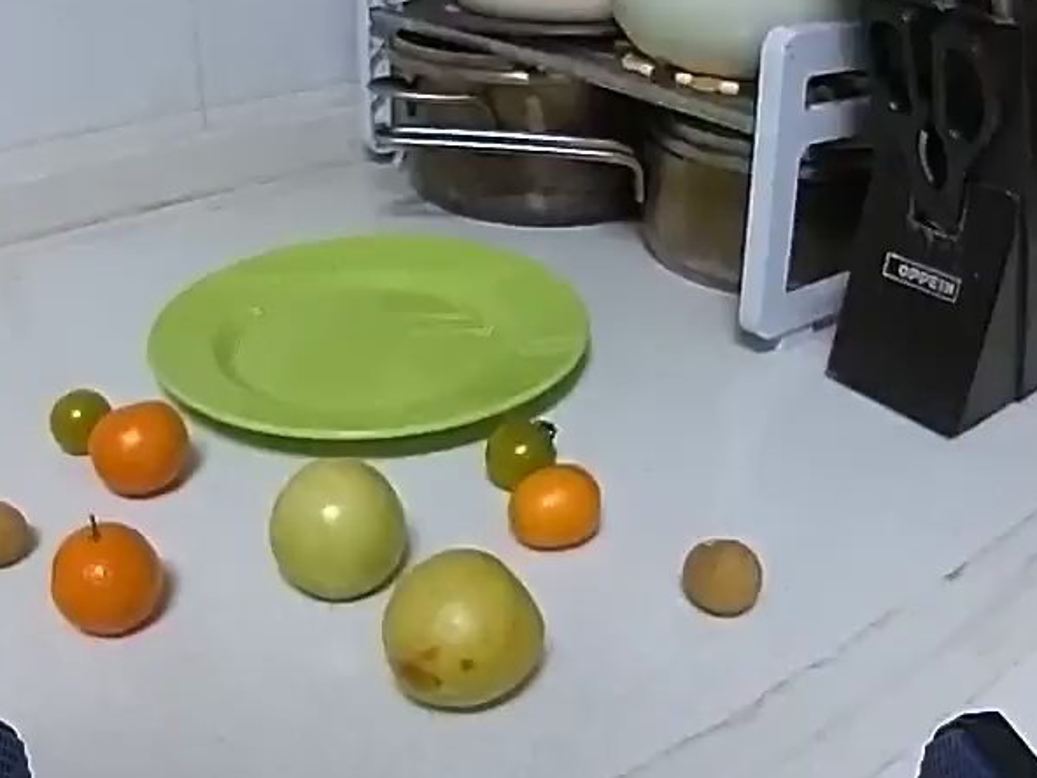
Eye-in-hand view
The scene depth at the big yellow-green fruit at (463,633) is 31.4 centimeters.
A grasp on the big yellow-green fruit at (463,633) requires a jaw opening of about 4.7 centimeters.
As for the green plate at (366,333) and the knife block at (980,293), the farther away is the green plate.
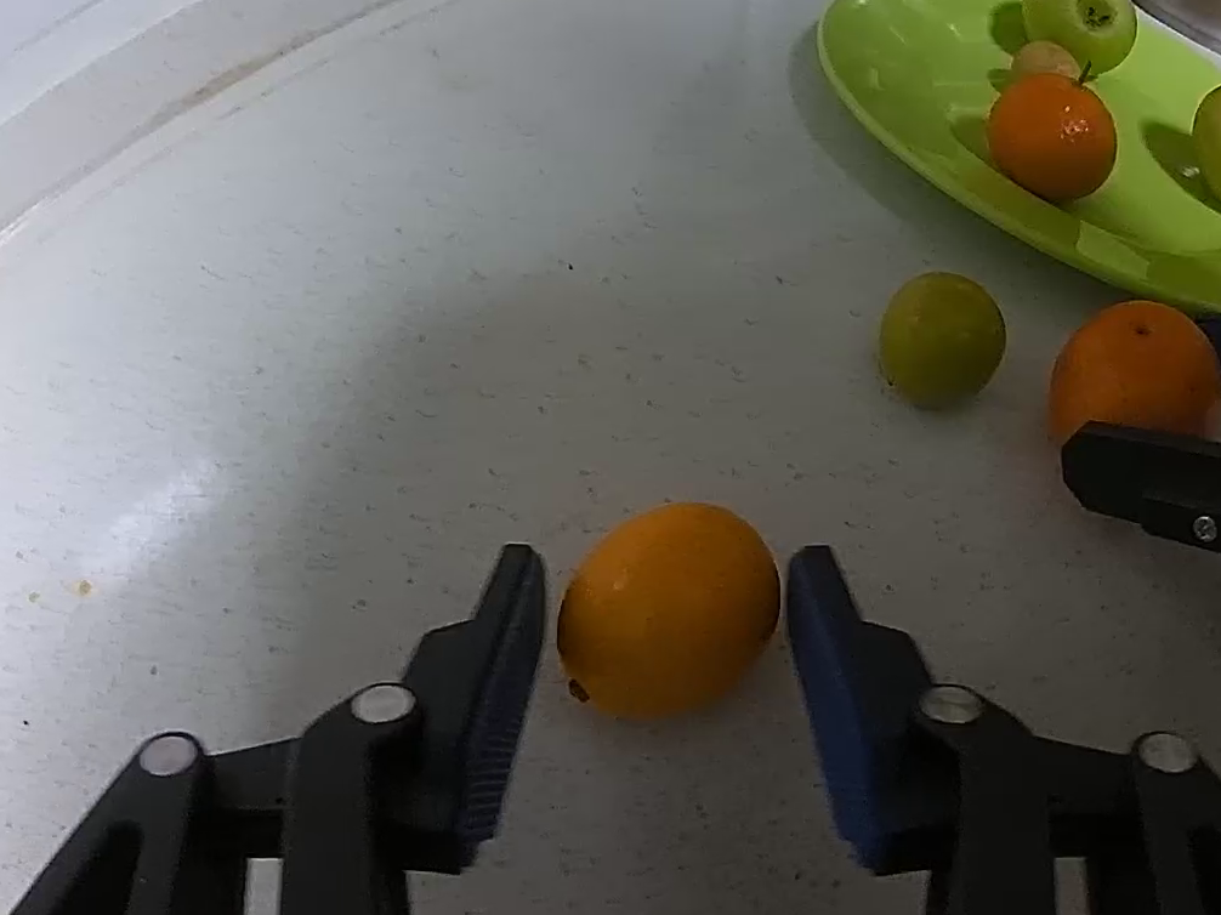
The scene depth at the smooth yellow-orange fruit at (670,611) is 10.3 centimeters.
A grasp on the smooth yellow-orange fruit at (670,611) requires a jaw opening of about 3.5 centimeters.
